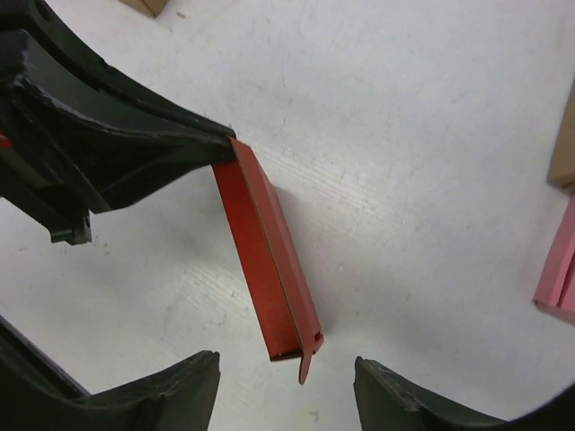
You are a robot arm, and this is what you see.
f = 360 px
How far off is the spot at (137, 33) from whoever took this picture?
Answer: 31.8 cm.
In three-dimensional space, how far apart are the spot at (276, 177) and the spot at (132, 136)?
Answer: 13.7 cm.
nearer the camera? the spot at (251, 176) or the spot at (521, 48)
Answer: The spot at (251, 176).
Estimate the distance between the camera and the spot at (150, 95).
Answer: 17.0 cm.
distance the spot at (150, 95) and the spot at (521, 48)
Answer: 25.5 cm.
